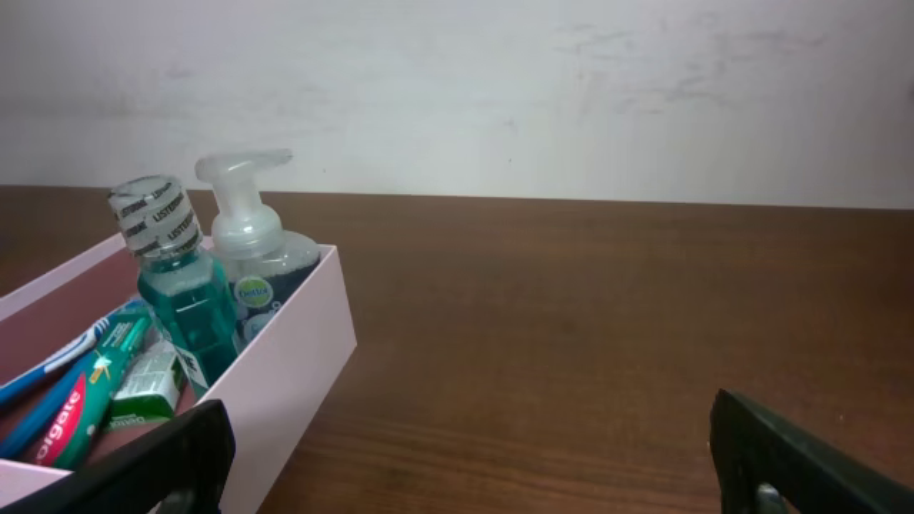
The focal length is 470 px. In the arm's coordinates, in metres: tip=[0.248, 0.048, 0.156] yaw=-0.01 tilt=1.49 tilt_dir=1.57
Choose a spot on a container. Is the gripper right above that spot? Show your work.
Container: pixel (272, 390)
Spot straight below the gripper: below the image
Gap right in the image ≈ -0.109 m
Gap up in the image ≈ 0.125 m
Image right, in the arm's axes = (cos(yaw), sin(yaw)) = (cos(-0.01), sin(-0.01)) = (1.000, -0.010)
Image up, in the arm's axes = (-sin(yaw), cos(yaw)) = (0.010, 1.000)
Move = gap right × image right + gap up × image up = -0.109 × (1.000, -0.010) + 0.125 × (0.010, 1.000) = (-0.108, 0.126) m
New position = tip + move = (0.248, 0.048) + (-0.108, 0.126) = (0.140, 0.174) m
Distance to move = √((-0.108)² + 0.126²) = 0.166 m
Lined up (within 0.02 m)? 0.166 ≥ 0.02, so no
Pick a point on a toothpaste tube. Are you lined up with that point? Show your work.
Toothpaste tube: pixel (80, 414)
Spot straight below the gripper: below the image
Gap right in the image ≈ -0.235 m
Gap up in the image ≈ 0.129 m
Image right, in the arm's axes = (cos(yaw), sin(yaw)) = (cos(-0.01), sin(-0.01)) = (1.000, -0.010)
Image up, in the arm's axes = (-sin(yaw), cos(yaw)) = (0.010, 1.000)
Move = gap right × image right + gap up × image up = -0.235 × (1.000, -0.010) + 0.129 × (0.010, 1.000) = (-0.234, 0.131) m
New position = tip + move = (0.248, 0.048) + (-0.234, 0.131) = (0.014, 0.179) m
Distance to move = √((-0.234)² + 0.131²) = 0.268 m
Lined up (within 0.02 m)? 0.268 ≥ 0.02, so no
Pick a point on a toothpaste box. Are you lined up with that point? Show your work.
Toothpaste box: pixel (144, 400)
Spot straight below the gripper: below the image
Gap right in the image ≈ -0.209 m
Gap up in the image ≈ 0.148 m
Image right, in the arm's axes = (cos(yaw), sin(yaw)) = (cos(-0.01), sin(-0.01)) = (1.000, -0.010)
Image up, in the arm's axes = (-sin(yaw), cos(yaw)) = (0.010, 1.000)
Move = gap right × image right + gap up × image up = -0.209 × (1.000, -0.010) + 0.148 × (0.010, 1.000) = (-0.208, 0.150) m
New position = tip + move = (0.248, 0.048) + (-0.208, 0.150) = (0.040, 0.198) m
Distance to move = √((-0.208)² + 0.150²) = 0.256 m
Lined up (within 0.02 m)? 0.256 ≥ 0.02, so no
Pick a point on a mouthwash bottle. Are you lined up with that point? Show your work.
Mouthwash bottle: pixel (182, 284)
Spot straight below the gripper: below the image
Gap right in the image ≈ -0.130 m
Gap up in the image ≈ 0.115 m
Image right, in the arm's axes = (cos(yaw), sin(yaw)) = (cos(-0.01), sin(-0.01)) = (1.000, -0.010)
Image up, in the arm's axes = (-sin(yaw), cos(yaw)) = (0.010, 1.000)
Move = gap right × image right + gap up × image up = -0.130 × (1.000, -0.010) + 0.115 × (0.010, 1.000) = (-0.129, 0.116) m
New position = tip + move = (0.248, 0.048) + (-0.129, 0.116) = (0.119, 0.164) m
Distance to move = √((-0.129)² + 0.116²) = 0.173 m
Lined up (within 0.02 m)? 0.173 ≥ 0.02, so no
